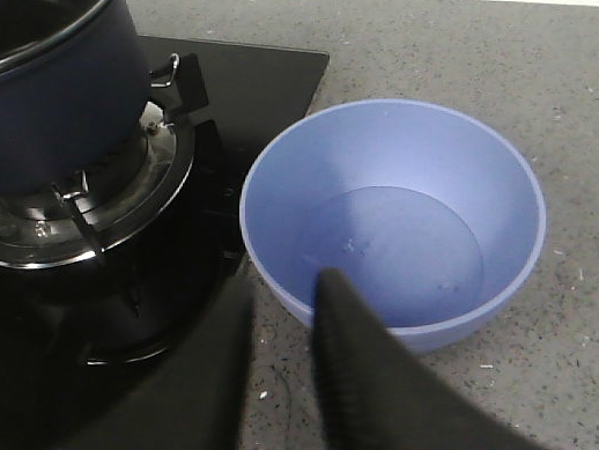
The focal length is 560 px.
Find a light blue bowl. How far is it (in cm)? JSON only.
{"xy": [402, 194], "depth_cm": 35.6}
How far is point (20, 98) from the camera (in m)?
0.28
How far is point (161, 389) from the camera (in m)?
0.07
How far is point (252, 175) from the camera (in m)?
0.30
